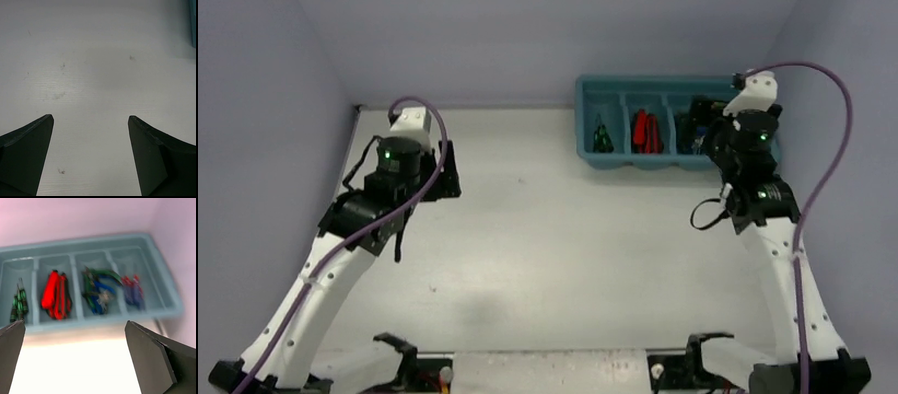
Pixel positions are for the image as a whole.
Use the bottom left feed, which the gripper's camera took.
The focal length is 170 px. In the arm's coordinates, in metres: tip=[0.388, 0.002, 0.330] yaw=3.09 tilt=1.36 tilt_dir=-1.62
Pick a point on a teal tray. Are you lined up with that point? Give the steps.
Teal tray: at (79, 241)
Spot straight below the gripper: (78, 371)
Gap right in the picture ≈ 0.009 m
Gap up in the picture ≈ 0.377 m
Picture right, in the arm's axes = (cos(yaw), sin(yaw)) = (cos(3.09), sin(3.09)) = (-0.999, 0.052)
Picture up, in the arm's axes = (-sin(yaw), cos(yaw)) = (-0.052, -0.999)
Move = gap right · picture right + gap up · picture up = 0.009 · (-0.999, 0.052) + 0.377 · (-0.052, -0.999) = (-0.029, -0.376) m
Target = tip + move = (0.388, 0.002) + (-0.029, -0.376) = (0.359, -0.374) m
Length of the move = √((-0.029)² + (-0.376)²) = 0.377 m
Lined up (within 0.02 m)? 0.377 ≥ 0.02, so no
